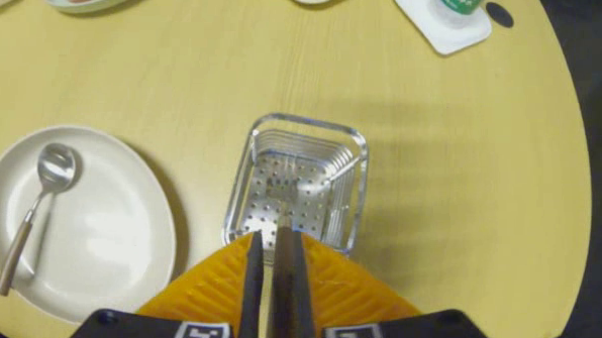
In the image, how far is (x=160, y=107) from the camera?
296mm

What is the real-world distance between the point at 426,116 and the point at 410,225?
132 mm

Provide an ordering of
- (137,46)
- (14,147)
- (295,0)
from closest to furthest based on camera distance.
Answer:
(14,147) → (137,46) → (295,0)

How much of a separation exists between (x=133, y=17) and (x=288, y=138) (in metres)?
0.26

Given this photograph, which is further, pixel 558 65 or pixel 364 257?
pixel 558 65

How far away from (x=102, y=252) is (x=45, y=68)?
248 mm

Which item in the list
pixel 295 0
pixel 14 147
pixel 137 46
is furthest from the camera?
pixel 295 0

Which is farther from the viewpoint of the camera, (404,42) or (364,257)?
(404,42)

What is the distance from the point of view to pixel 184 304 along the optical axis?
93mm

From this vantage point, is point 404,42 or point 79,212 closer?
point 79,212

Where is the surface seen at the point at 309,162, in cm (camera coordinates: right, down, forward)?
(0.8, -0.6, 29.4)

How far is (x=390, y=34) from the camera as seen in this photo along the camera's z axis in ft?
1.15

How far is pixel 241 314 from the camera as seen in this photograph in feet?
0.30

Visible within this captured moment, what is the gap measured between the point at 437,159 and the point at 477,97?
11.1cm

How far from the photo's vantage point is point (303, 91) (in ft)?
1.05

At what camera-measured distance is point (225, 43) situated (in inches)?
12.61

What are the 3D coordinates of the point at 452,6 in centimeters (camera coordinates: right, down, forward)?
(18.3, -21.0, 31.6)

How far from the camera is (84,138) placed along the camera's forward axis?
0.843 feet

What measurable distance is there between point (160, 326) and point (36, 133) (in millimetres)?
277

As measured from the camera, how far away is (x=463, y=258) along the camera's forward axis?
0.30 m

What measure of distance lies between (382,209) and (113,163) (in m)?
0.25

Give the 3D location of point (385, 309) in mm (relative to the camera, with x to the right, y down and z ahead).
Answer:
(26, 52, 93)

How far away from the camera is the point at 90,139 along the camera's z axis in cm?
25.8
